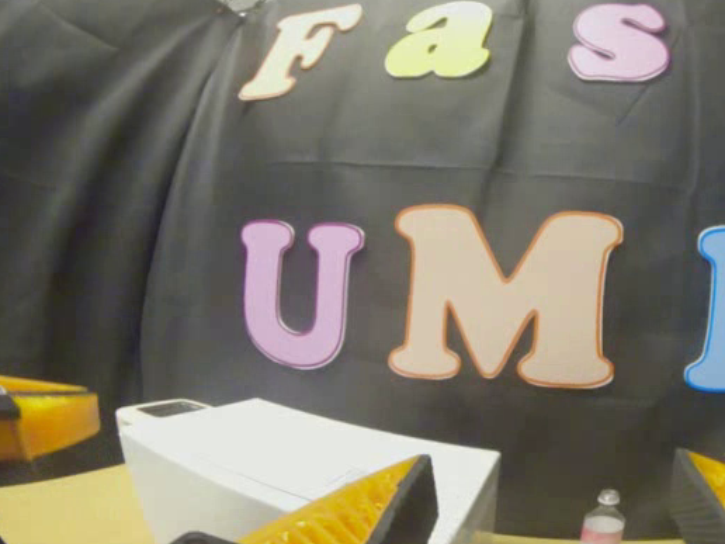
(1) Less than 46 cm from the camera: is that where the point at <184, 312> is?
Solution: No.
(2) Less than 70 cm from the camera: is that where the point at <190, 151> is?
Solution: No.
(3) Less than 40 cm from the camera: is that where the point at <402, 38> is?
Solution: No.
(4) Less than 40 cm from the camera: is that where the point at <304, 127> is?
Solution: No.
